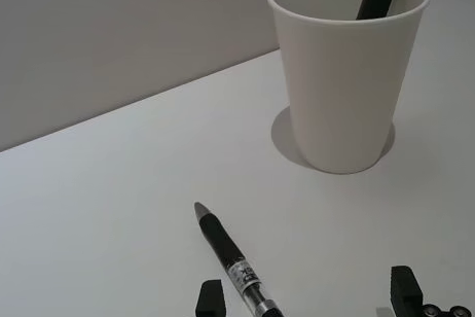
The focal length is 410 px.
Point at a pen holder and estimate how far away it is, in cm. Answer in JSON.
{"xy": [346, 66], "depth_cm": 20.8}
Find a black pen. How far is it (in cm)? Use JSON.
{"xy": [250, 287], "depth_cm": 20.1}
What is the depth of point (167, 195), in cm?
26.4
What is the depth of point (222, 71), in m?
0.379
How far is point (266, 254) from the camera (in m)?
0.228
